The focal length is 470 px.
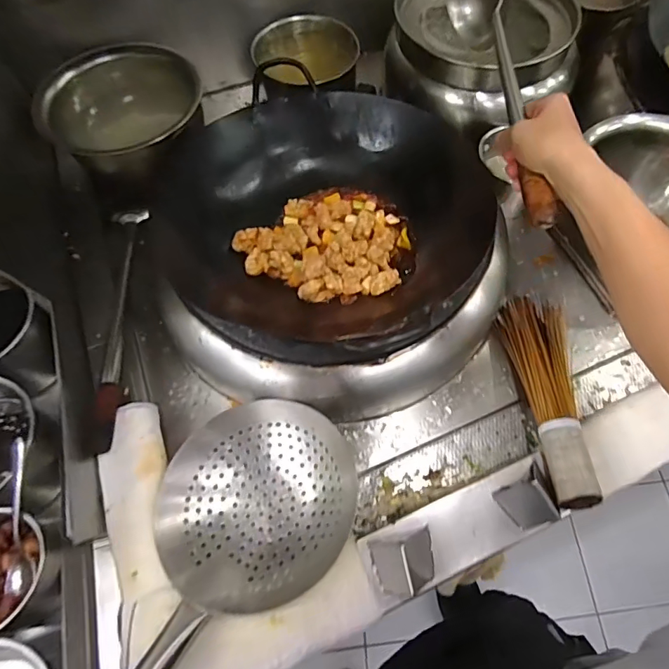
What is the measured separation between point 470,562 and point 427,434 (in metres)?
0.175

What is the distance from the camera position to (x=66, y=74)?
30.54 inches

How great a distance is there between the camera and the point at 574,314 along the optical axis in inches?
27.29

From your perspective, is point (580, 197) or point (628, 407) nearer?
point (580, 197)

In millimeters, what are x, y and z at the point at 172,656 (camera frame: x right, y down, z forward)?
(-157, 323, 496)

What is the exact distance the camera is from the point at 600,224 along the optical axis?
1.267 feet

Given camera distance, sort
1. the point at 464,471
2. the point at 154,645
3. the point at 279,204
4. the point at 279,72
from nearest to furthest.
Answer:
the point at 154,645 < the point at 464,471 < the point at 279,204 < the point at 279,72

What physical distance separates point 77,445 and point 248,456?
194mm

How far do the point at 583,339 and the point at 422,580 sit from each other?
1.374 feet

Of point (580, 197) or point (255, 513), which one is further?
point (255, 513)

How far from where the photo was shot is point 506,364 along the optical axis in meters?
0.678

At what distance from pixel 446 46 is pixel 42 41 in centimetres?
67.3

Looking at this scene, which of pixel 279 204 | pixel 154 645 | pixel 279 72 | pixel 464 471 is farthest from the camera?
pixel 279 72

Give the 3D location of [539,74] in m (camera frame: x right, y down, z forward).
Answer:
(0.353, -0.445, 0.750)

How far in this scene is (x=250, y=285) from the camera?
65.6 cm

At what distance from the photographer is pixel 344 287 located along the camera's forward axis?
642 millimetres

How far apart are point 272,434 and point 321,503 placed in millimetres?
111

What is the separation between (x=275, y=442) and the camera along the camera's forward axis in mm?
633

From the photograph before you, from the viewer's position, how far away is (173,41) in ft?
3.127

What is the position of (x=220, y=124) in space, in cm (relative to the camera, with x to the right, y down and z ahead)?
(-16.2, -31.0, 70.9)

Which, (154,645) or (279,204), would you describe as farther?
(279,204)

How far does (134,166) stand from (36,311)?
0.299 meters

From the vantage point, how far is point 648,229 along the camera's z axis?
0.360 metres
